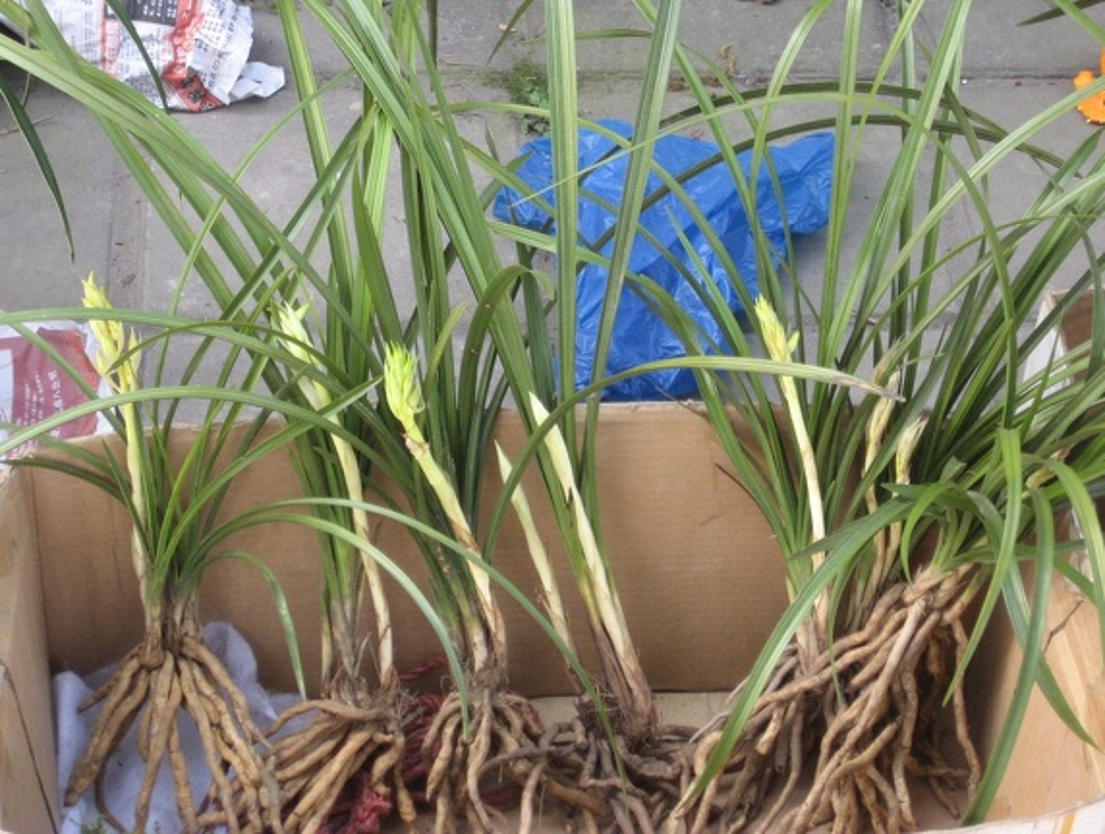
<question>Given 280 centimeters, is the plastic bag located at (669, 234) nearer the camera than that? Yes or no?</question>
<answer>Yes.</answer>
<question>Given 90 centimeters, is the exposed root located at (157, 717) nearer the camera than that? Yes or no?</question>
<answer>No.</answer>
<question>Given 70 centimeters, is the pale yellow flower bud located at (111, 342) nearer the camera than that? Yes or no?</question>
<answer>No.</answer>
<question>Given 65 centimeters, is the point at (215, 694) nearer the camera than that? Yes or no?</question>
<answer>No.</answer>
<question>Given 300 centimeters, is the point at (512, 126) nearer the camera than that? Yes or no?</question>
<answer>Yes.</answer>
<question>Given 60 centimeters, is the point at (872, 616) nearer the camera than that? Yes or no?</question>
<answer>No.</answer>
